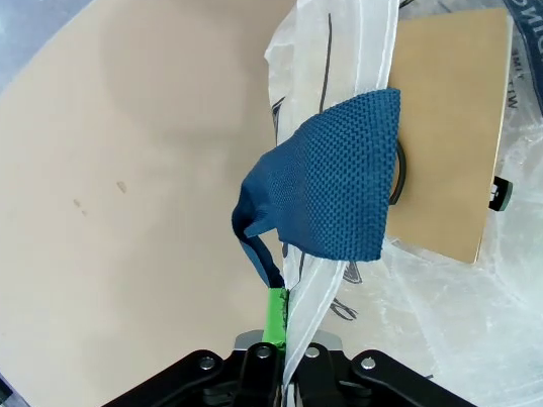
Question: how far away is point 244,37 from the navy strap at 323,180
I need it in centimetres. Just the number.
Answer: 29.5

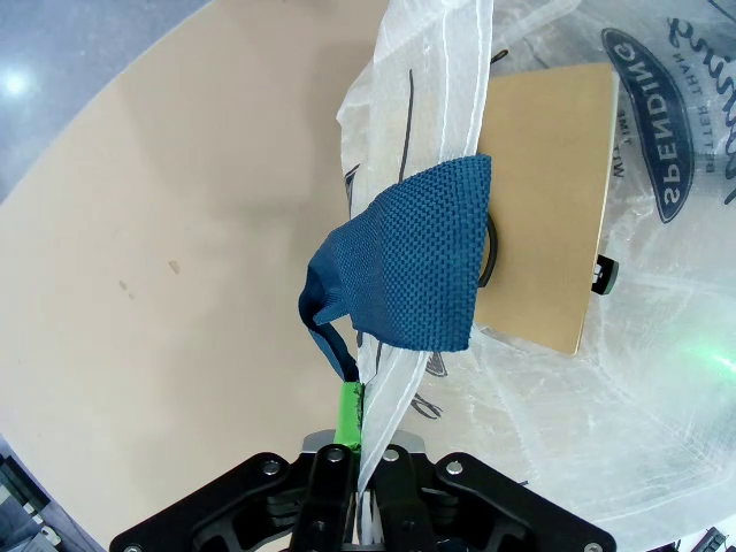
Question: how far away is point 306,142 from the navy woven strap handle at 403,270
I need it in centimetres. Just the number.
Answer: 28.3

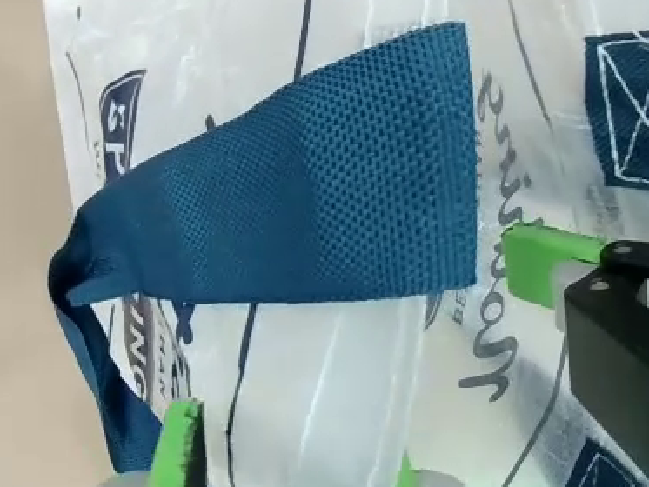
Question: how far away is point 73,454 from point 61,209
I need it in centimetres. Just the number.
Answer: 16.7

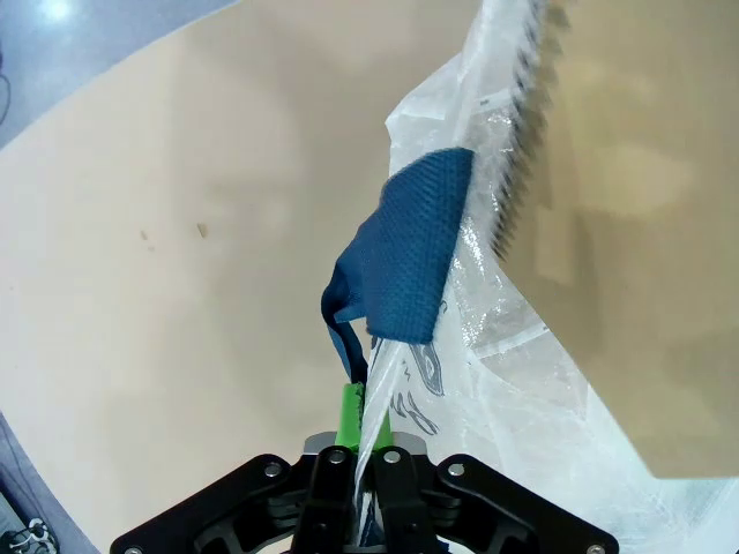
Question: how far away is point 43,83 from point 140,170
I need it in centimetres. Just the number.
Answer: 17.0

